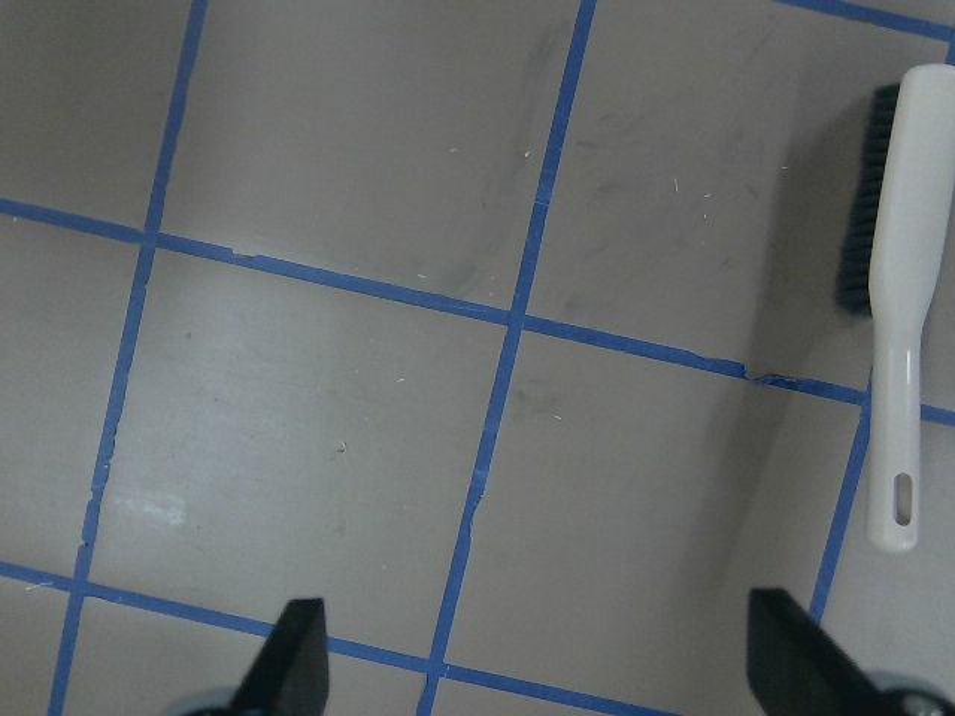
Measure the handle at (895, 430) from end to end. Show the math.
True span ≈ 12.1 cm
Endpoints: (892, 551), (898, 332)
Span in the image = √((898 − 892)² + (551 − 332)²) = 219 px
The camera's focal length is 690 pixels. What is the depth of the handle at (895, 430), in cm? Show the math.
Distance from the camera = focal length × true span / span in the image = 690 × 12.1 / 219 = 38.1 cm
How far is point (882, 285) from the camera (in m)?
0.394
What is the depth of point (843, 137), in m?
0.441
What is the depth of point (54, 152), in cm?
44.7
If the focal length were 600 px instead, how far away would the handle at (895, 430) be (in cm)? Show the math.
Distance from the camera = focal length × true span / span in the image = 600 × 12.1 / 219 = 33.2 cm
